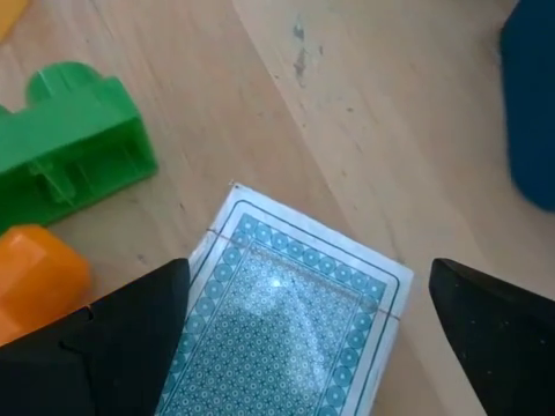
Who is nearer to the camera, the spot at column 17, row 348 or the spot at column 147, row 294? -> The nearer one is the spot at column 17, row 348.
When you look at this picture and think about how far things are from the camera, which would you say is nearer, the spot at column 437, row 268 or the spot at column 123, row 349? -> The spot at column 123, row 349 is the nearer one.
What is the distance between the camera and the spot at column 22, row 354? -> Approximately 5.5 cm.
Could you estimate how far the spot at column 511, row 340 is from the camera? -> It's about 7.5 cm away.
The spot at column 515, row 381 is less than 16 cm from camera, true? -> yes
